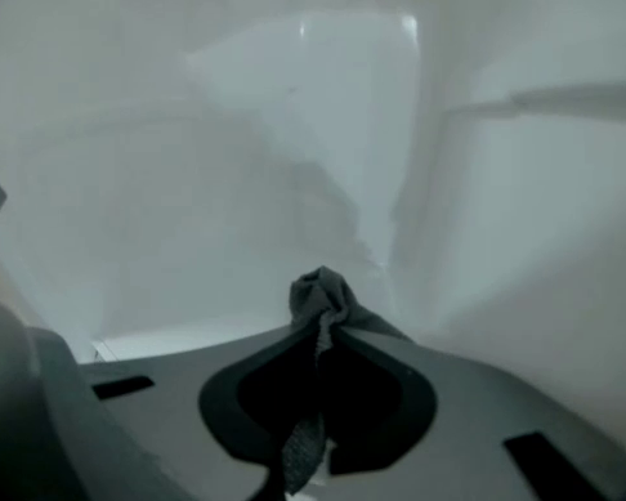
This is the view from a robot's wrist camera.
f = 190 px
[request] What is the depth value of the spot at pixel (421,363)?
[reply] ~0.067 meters
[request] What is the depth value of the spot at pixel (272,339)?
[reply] ~0.090 meters
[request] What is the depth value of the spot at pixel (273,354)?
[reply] ~0.079 meters
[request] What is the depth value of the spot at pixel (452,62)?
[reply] ~0.061 meters
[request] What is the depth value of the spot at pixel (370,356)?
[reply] ~0.077 meters
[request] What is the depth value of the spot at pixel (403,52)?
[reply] ~0.072 meters
